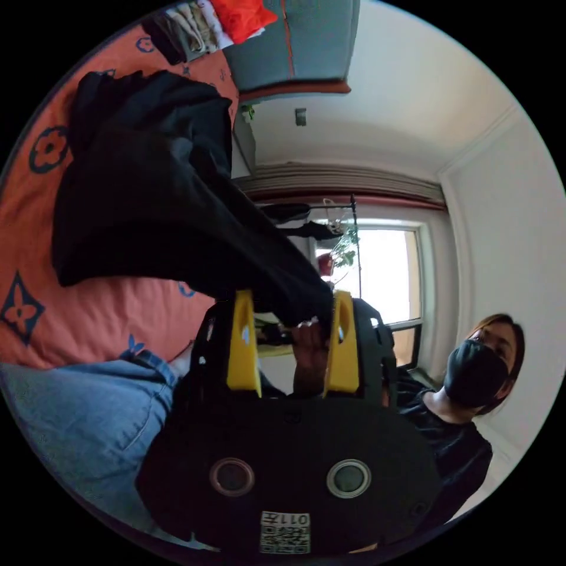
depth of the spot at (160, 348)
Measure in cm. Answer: 25.8
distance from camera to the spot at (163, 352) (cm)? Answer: 26.3
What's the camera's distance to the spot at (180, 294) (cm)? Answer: 36.8
